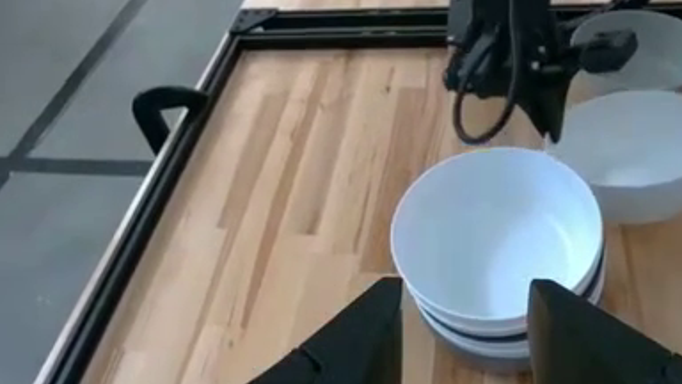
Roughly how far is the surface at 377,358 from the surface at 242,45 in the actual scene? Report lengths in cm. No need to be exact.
84 centimetres

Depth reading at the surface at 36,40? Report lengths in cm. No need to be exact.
279 centimetres

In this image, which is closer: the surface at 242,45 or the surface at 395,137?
The surface at 395,137

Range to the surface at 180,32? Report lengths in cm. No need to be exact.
265 centimetres

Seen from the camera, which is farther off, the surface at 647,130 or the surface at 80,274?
The surface at 80,274

